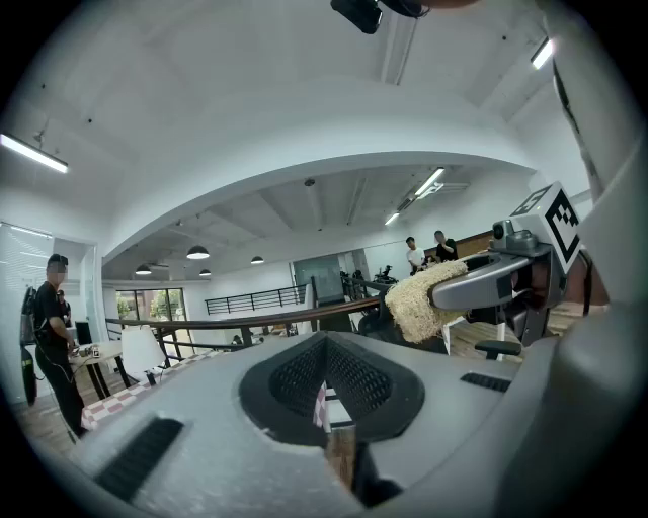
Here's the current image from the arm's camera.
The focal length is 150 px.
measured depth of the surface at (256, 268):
6.513 meters
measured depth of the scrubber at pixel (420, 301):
0.124 meters
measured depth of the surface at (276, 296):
6.457 meters
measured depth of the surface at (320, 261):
6.808 meters
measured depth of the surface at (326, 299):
6.590 meters
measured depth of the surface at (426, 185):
3.223 meters
